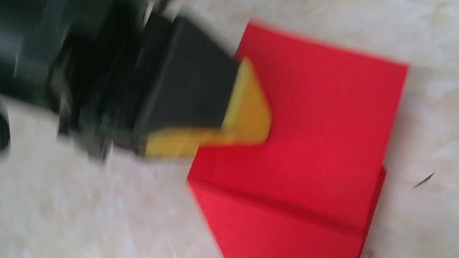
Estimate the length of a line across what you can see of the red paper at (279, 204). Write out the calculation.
True span ~ 9.3 cm
Opposite edges: (189, 176), (367, 231)
Apparent span = sqrt((367 - 189)**2 + (231 - 176)**2) = 186 px
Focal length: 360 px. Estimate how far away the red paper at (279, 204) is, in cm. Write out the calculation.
Depth = focal length * true span / apparent span = 360 * 9.3 / 186 = 18.0 cm
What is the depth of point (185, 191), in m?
0.254
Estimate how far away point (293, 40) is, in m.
0.195
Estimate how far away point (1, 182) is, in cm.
35.5
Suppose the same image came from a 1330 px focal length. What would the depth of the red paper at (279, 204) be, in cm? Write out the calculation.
Depth = focal length * true span / apparent span = 1330 * 9.3 / 186 = 66.5 cm
